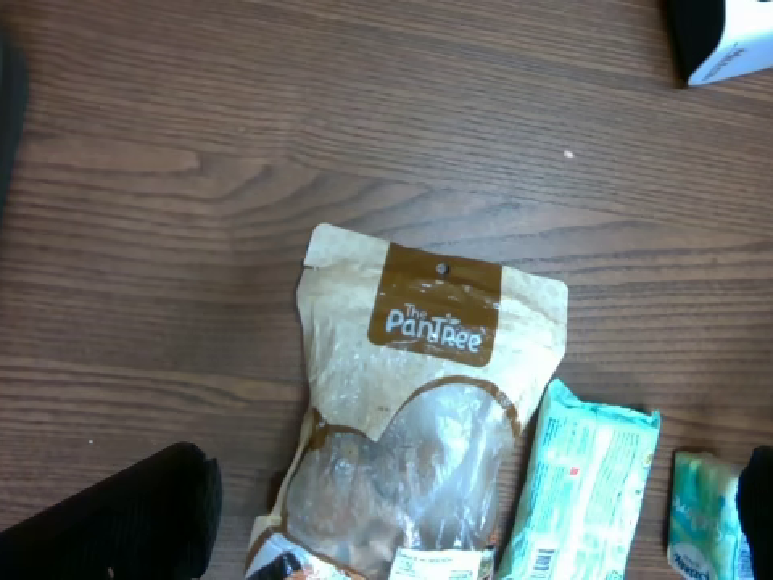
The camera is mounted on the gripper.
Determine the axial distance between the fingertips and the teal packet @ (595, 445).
About 16.3 centimeters
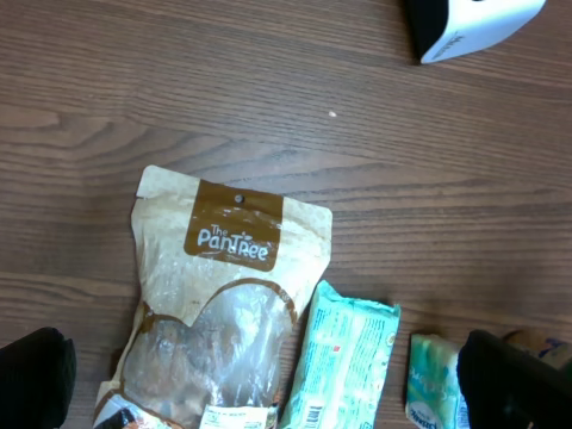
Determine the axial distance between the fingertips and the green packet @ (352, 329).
About 16.3 centimeters
